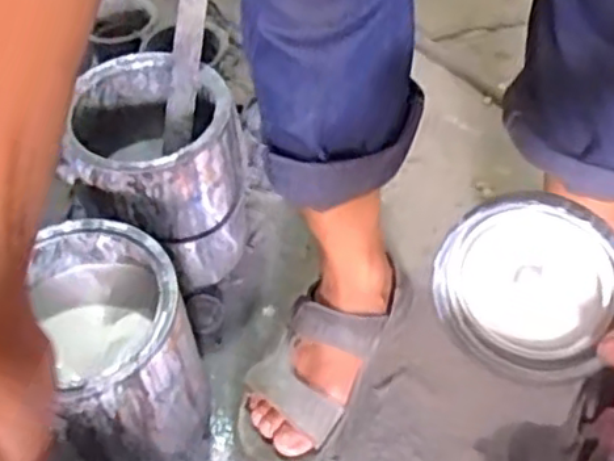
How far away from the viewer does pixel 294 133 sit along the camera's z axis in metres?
0.638

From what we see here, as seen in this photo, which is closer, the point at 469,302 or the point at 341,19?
the point at 469,302

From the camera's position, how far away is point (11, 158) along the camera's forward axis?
273 millimetres

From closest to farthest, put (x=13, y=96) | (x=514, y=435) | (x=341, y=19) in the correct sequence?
(x=13, y=96) < (x=514, y=435) < (x=341, y=19)

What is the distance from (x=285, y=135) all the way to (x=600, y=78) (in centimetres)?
24.0

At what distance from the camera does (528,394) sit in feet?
2.625

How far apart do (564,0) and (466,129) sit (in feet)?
1.460

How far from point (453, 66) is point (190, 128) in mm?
440

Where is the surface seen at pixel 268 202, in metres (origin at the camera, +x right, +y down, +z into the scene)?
(-0.046, -0.033, 0.985)

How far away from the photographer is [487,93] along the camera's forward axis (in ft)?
3.581

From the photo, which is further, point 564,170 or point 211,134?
point 211,134

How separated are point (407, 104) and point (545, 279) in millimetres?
288

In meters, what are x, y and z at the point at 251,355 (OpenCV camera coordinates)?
(-0.057, 0.128, 0.851)

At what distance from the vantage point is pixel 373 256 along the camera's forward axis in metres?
0.763

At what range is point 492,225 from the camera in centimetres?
42.4

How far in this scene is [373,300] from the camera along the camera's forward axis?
777 millimetres

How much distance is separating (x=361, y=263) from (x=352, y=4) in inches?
10.92

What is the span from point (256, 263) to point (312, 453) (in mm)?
253

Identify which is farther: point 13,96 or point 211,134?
point 211,134

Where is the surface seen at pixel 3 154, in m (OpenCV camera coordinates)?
(-0.099, -0.025, 0.271)

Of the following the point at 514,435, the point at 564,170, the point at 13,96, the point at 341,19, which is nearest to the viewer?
the point at 13,96

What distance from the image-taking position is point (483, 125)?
1035 mm

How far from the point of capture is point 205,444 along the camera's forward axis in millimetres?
798
